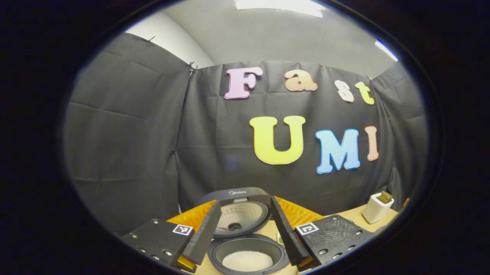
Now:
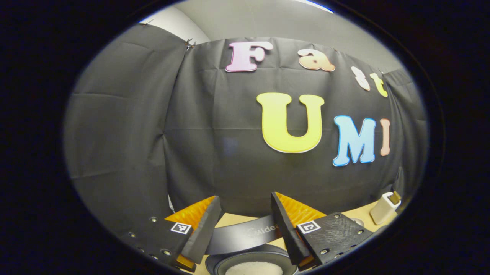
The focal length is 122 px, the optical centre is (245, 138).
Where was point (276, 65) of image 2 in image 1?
[265, 90]
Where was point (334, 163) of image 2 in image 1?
[318, 171]
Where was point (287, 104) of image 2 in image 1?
[273, 126]
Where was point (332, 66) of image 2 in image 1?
[315, 84]
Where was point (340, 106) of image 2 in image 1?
[322, 121]
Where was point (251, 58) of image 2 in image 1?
[245, 85]
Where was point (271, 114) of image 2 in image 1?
[261, 134]
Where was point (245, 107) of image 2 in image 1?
[241, 129]
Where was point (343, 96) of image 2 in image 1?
[325, 111]
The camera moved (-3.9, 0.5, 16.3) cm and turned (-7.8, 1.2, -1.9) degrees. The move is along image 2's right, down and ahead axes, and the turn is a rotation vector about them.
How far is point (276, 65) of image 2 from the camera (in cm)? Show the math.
Same point in image 1: (265, 90)
Lens distortion: too large to triangulate
Depth by eye ≈ 57.2 cm
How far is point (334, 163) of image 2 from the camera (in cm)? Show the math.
Same point in image 1: (318, 171)
Lens distortion: too large to triangulate
Depth by eye ≈ 51.4 cm
